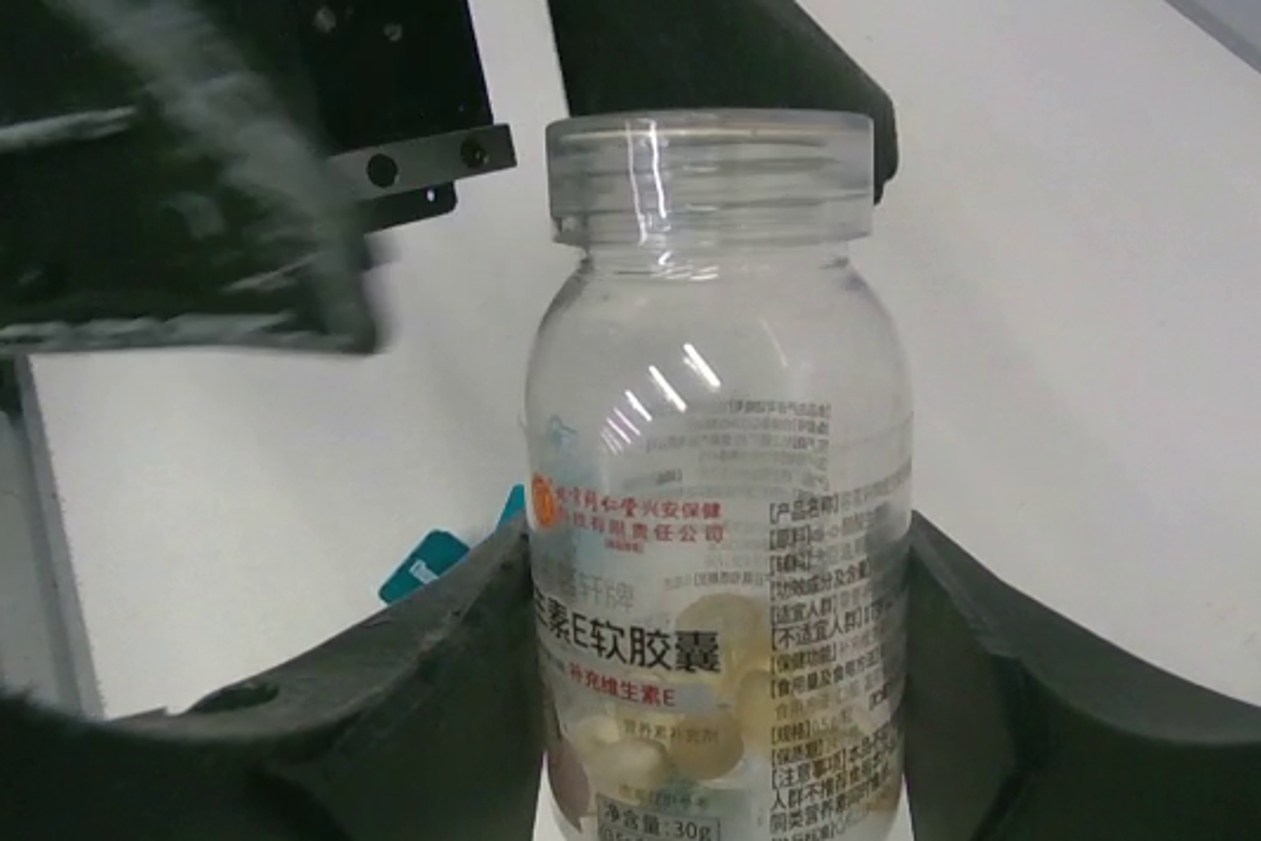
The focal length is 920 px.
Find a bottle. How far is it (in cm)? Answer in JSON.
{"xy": [719, 386], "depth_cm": 10.0}
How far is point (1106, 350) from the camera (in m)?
0.462
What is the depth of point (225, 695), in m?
0.077
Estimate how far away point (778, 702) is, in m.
0.104
